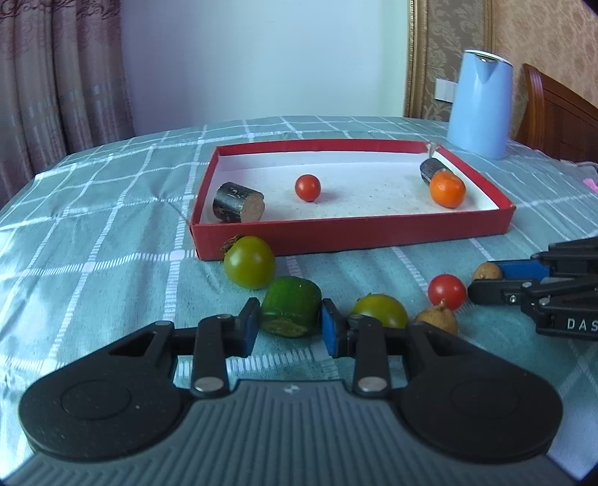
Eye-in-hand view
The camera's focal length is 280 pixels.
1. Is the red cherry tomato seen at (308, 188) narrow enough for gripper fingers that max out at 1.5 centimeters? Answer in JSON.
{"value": false}
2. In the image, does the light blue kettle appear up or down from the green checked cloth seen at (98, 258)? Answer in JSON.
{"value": "up"}
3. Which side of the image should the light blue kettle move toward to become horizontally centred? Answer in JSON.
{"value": "left"}
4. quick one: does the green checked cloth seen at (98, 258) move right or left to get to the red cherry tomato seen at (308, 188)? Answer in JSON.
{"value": "right"}
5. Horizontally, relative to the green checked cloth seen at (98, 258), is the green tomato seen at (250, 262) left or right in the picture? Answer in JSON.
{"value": "right"}
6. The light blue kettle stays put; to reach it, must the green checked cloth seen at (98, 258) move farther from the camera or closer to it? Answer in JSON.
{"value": "farther"}
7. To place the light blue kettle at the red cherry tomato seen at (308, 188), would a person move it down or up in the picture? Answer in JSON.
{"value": "down"}
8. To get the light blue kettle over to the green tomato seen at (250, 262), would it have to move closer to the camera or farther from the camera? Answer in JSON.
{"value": "closer"}
